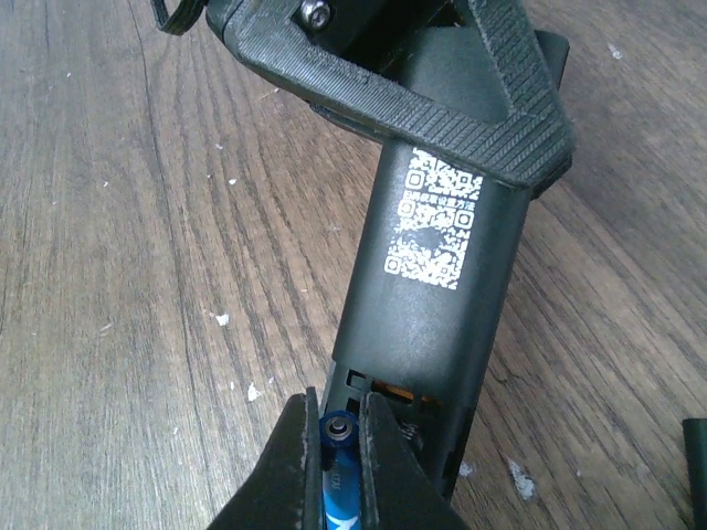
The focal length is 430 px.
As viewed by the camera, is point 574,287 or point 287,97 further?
point 287,97

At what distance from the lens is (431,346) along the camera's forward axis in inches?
4.06

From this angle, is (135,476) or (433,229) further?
(135,476)

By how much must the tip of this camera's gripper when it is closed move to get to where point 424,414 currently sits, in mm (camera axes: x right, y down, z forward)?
(16, 2, 10)

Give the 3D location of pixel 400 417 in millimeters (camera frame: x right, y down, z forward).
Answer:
(12, 39, 109)

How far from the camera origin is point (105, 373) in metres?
0.168

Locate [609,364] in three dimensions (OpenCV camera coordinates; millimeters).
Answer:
(80, 31, 132)

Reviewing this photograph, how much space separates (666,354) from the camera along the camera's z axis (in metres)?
0.130

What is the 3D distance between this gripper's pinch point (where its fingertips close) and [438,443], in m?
0.024

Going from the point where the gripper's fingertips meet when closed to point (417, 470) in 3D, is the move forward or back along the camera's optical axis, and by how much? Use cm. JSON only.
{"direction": "back", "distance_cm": 3.4}

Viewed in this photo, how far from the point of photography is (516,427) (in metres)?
0.130

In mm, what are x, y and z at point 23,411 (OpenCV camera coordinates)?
(-129, 58, 168)

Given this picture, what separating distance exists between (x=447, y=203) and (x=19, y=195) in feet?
0.790

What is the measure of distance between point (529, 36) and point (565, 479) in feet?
0.378

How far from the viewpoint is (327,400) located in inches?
4.60

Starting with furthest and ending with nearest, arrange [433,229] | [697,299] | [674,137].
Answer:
[674,137] > [697,299] > [433,229]

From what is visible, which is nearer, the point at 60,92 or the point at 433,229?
the point at 433,229

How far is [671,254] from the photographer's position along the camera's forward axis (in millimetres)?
143

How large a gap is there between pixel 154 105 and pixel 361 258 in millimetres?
193

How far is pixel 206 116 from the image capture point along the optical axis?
0.745ft

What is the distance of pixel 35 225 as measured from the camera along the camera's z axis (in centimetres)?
21.6

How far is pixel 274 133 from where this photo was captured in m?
0.211

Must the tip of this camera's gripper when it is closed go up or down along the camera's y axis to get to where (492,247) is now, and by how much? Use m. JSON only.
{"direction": "up", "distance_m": 0.038}

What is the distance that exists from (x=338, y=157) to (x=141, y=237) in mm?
98

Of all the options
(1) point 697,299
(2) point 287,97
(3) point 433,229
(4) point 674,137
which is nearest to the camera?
(3) point 433,229

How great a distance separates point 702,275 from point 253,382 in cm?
15.4

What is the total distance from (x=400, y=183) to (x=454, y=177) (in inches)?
0.53
